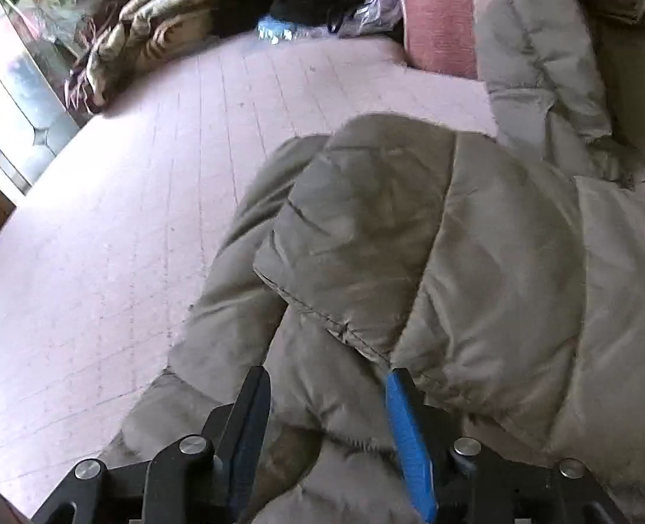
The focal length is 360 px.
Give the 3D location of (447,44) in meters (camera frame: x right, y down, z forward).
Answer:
(0.154, -0.274, 0.373)

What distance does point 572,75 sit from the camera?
0.178 metres

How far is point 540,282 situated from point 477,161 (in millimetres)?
65

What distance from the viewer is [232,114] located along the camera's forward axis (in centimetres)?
37.7

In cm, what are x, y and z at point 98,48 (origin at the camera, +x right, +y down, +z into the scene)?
(-40.3, -39.3, 47.5)

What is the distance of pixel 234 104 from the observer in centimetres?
39.1

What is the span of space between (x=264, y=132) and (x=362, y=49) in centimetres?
20.9

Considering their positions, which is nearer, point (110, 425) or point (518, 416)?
point (518, 416)

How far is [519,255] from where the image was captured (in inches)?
4.85

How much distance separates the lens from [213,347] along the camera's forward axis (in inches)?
6.25

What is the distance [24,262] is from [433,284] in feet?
1.454

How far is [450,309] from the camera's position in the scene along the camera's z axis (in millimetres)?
120

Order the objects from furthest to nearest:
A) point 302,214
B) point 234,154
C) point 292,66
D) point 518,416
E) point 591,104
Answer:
point 292,66 > point 234,154 > point 591,104 > point 302,214 > point 518,416

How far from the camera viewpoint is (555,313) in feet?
0.362

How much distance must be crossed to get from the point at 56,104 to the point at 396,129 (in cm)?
102.2

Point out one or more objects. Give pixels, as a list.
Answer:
- hood (625, 71)

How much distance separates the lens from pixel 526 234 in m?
0.126

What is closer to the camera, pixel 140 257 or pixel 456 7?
pixel 140 257
